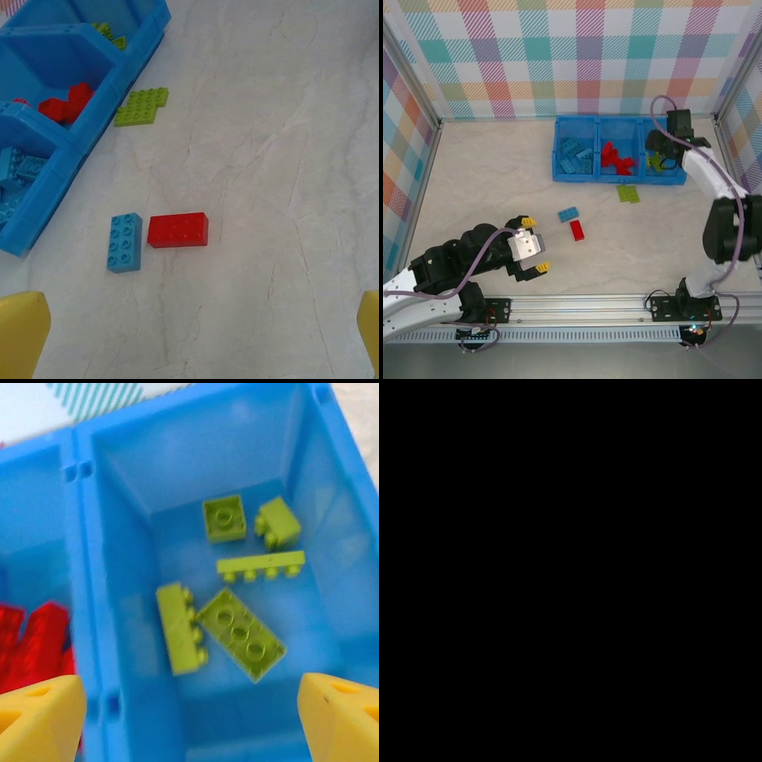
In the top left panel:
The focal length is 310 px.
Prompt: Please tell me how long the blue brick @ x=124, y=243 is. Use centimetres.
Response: 6.6

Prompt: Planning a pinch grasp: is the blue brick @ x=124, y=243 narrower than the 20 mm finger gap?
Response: Nope

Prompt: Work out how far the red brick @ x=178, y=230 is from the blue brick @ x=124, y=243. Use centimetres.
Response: 6.3

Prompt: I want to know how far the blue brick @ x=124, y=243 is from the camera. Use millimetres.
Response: 344

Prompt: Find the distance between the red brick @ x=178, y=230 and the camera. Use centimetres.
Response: 33.4

